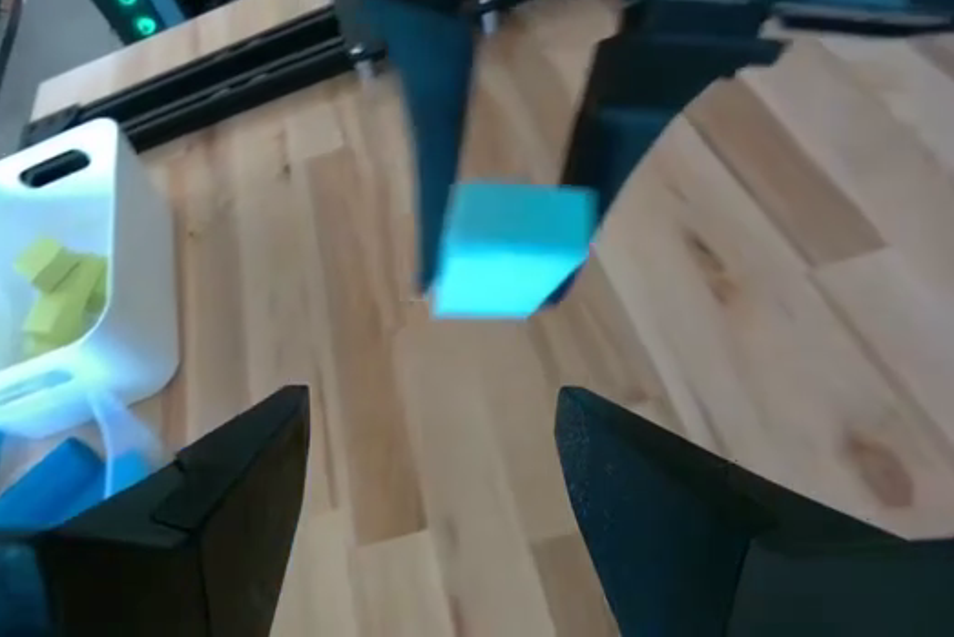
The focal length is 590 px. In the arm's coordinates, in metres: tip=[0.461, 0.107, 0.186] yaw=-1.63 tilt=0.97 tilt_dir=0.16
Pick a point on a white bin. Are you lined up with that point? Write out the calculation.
White bin: pixel (70, 192)
Spot straight below the gripper: (548, 581)
Gap right in the picture ≈ -0.310 m
Gap up in the picture ≈ 0.281 m
Picture right, in the arm's axes = (cos(yaw), sin(yaw)) = (cos(-1.63), sin(-1.63)) = (-0.059, -0.998)
Picture up, in the arm's axes = (-sin(yaw), cos(yaw)) = (0.998, -0.059)
Move = gap right · picture right + gap up · picture up = -0.310 · (-0.059, -0.998) + 0.281 · (0.998, -0.059) = (0.299, 0.293) m
Goal = tip + move = (0.461, 0.107) + (0.299, 0.293) = (0.760, 0.400) m
Length of the move = √(0.299² + 0.293²) = 0.419 m
Lined up (within 0.02 m)? 0.419 ≥ 0.02, so no
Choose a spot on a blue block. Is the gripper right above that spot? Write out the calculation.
Blue block: pixel (520, 227)
Spot straight below the gripper: (548, 581)
Gap right in the picture ≈ 0.019 m, ignoring height (the point only appears left of the landing spot because of the viewpoint)
Gap up in the picture ≈ 0.050 m
Picture right, in the arm's axes = (cos(yaw), sin(yaw)) = (cos(-1.63), sin(-1.63)) = (-0.059, -0.998)
Picture up, in the arm's axes = (-sin(yaw), cos(yaw)) = (0.998, -0.059)
Move = gap right · picture right + gap up · picture up = 0.019 · (-0.059, -0.998) + 0.050 · (0.998, -0.059) = (0.049, -0.022) m
Goal = tip + move = (0.461, 0.107) + (0.049, -0.022) = (0.510, 0.085) m
Length of the move = √(0.049² + (-0.022)²) = 0.054 m
Lined up (within 0.02 m)? 0.054 ≥ 0.02, so no
